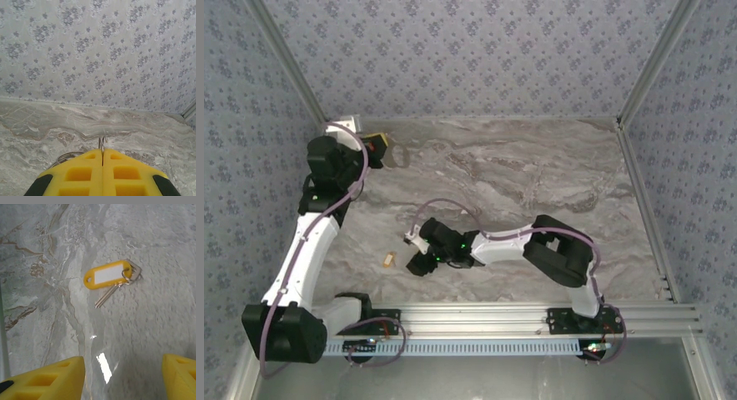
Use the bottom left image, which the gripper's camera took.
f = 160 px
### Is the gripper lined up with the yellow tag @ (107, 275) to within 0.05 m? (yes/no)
yes

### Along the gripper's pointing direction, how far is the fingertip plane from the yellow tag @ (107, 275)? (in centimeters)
7.5 cm in the pointing direction.

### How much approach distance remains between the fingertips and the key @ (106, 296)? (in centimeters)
Roughly 6.5 cm ahead of the tips.

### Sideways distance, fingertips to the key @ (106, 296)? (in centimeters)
1.4 cm to the left, roughly.

